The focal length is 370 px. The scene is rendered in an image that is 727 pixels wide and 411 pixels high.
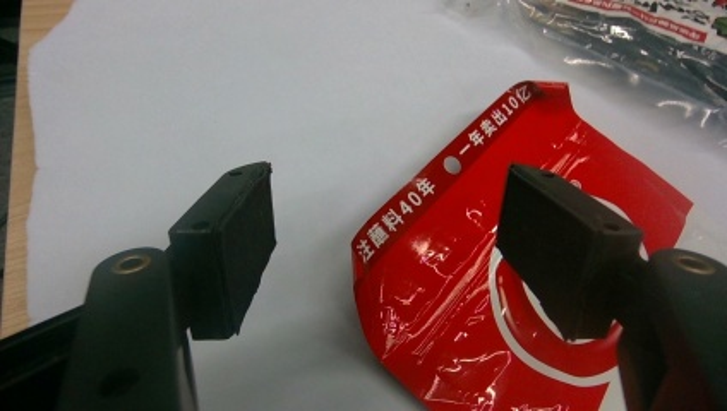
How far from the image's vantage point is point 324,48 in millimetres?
214

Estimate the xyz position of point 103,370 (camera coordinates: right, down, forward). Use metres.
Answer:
(-0.035, 0.022, 0.050)

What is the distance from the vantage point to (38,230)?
0.14m

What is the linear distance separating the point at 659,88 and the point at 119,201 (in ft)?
0.92

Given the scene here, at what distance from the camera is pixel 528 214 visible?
3.73 inches

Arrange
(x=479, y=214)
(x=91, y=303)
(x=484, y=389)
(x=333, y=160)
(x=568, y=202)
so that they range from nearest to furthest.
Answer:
(x=91, y=303), (x=568, y=202), (x=484, y=389), (x=479, y=214), (x=333, y=160)

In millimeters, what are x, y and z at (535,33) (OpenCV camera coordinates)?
(107, -107, 230)

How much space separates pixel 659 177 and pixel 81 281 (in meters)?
0.25

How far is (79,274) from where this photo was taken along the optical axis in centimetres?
13.4

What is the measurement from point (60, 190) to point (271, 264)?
0.305ft

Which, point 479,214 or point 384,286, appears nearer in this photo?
point 384,286

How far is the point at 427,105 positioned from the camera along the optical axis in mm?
199

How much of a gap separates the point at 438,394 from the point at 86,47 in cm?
23.6

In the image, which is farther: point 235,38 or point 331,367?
point 235,38

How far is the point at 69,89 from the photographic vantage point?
178 millimetres

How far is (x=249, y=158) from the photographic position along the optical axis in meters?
0.17

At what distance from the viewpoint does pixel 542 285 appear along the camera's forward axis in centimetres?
9.1

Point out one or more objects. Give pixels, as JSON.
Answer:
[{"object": "red packet", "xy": [515, 283]}]
